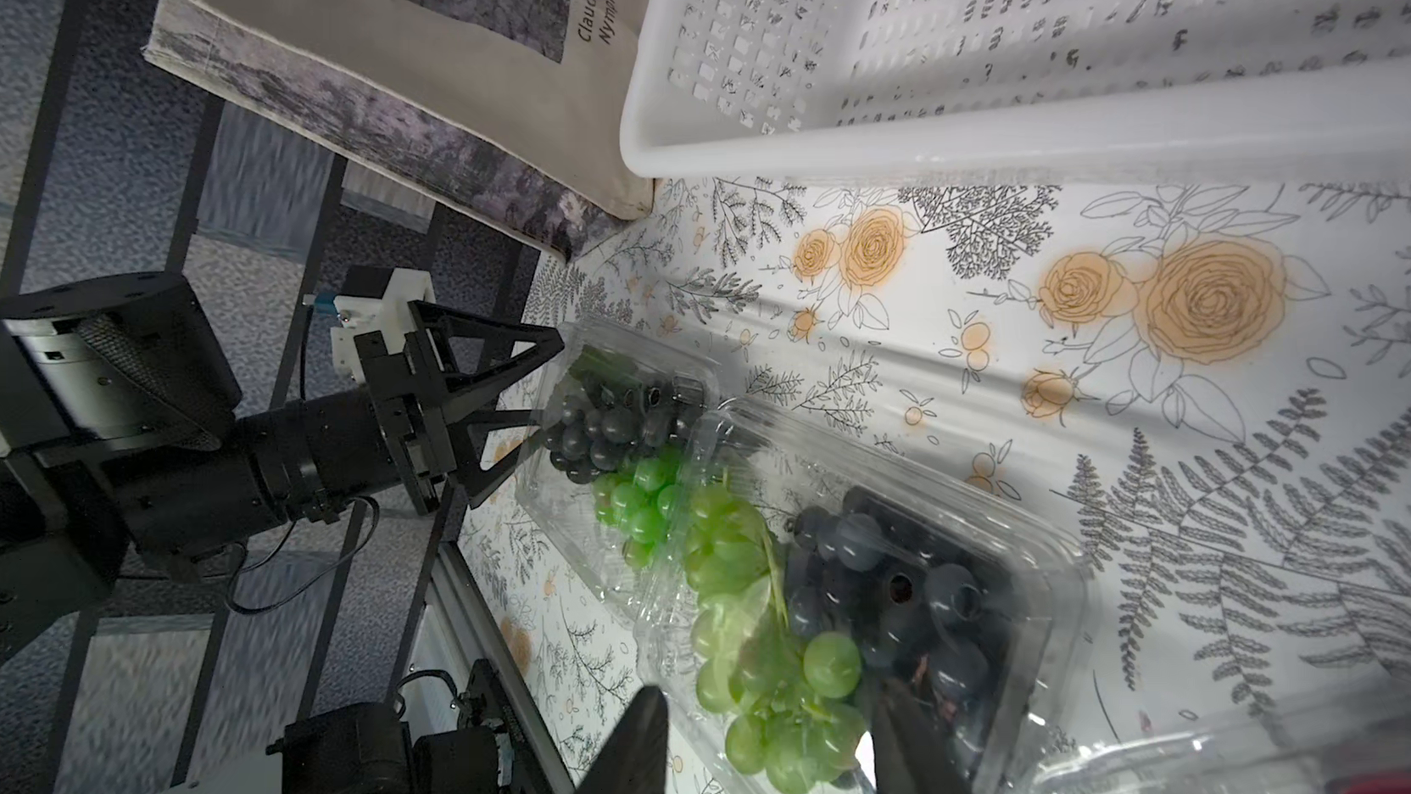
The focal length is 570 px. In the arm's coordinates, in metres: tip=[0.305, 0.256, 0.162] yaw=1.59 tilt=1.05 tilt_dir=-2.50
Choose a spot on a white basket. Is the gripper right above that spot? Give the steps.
White basket: pixel (937, 27)
Where the gripper would land: (1076, 657)
Error right in the picture ≈ -0.020 m
Error up in the picture ≈ 0.268 m
Picture right, in the arm's axes = (cos(yaw), sin(yaw)) = (cos(1.59), sin(1.59)) = (-0.019, 1.000)
Picture up, in the arm's axes = (-sin(yaw), cos(yaw)) = (-1.000, -0.019)
Move = error right × picture right + error up × picture up = -0.020 × (-0.019, 1.000) + 0.268 × (-1.000, -0.019) = (-0.268, -0.025) m
Goal = tip + move = (0.305, 0.256) + (-0.268, -0.025) = (0.037, 0.231) m
Length of the move = √((-0.268)² + (-0.025)²) = 0.269 m
Lined up (within 0.02 m)? 0.269 ≥ 0.02, so no
